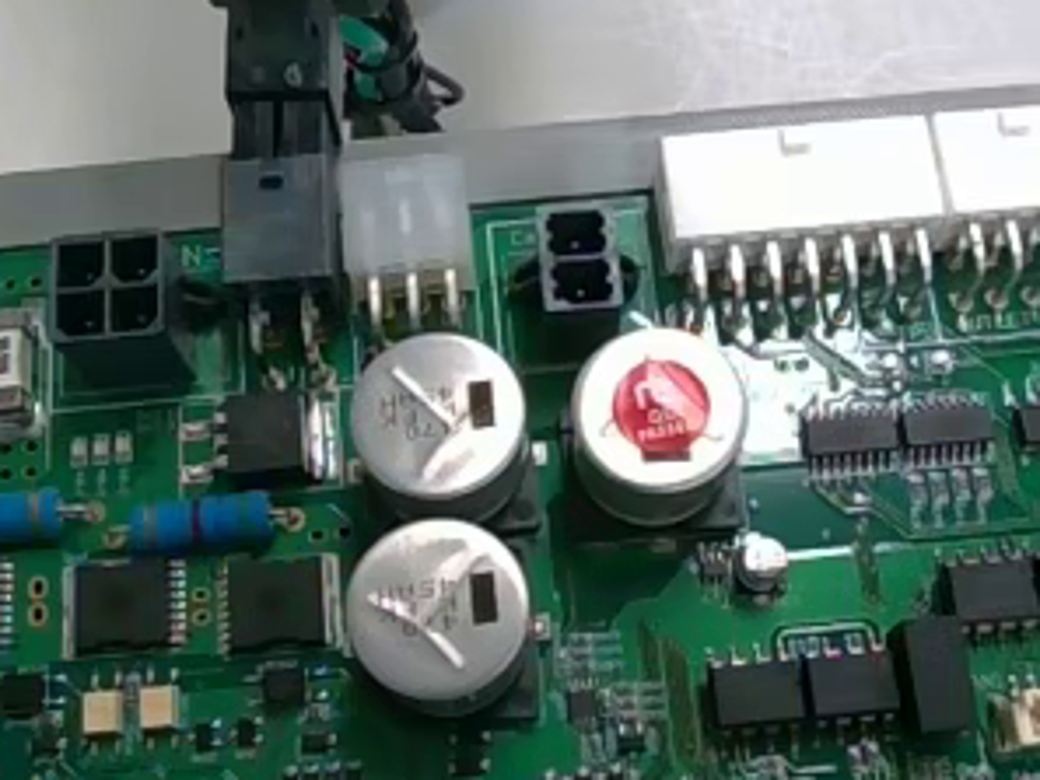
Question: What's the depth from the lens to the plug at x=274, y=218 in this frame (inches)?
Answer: The depth is 5.8 inches.

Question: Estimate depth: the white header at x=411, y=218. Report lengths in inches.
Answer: The camera is 6.0 inches from the white header at x=411, y=218.

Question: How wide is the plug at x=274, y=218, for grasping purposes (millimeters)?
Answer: It's about 12 millimeters across.

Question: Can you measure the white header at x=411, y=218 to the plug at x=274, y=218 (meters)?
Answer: About 0.015 meters apart.

